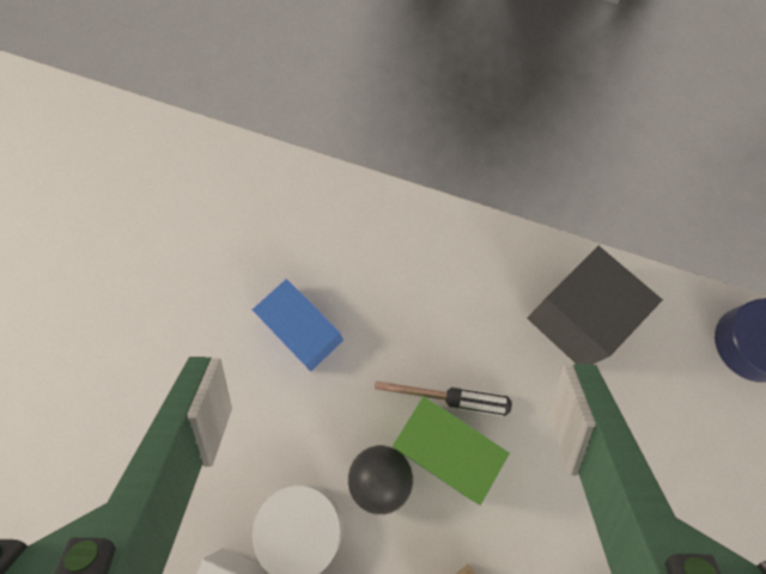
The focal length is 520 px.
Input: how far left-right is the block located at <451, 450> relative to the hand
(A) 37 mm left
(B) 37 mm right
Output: (B) 37 mm right
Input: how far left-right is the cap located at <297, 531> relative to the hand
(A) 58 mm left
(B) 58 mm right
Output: (A) 58 mm left
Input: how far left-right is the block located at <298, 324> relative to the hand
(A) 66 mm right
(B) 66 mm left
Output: (B) 66 mm left
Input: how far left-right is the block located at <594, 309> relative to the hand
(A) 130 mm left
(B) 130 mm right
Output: (B) 130 mm right
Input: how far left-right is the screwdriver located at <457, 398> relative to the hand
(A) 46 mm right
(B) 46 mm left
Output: (A) 46 mm right
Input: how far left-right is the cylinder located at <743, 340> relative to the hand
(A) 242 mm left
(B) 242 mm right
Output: (B) 242 mm right
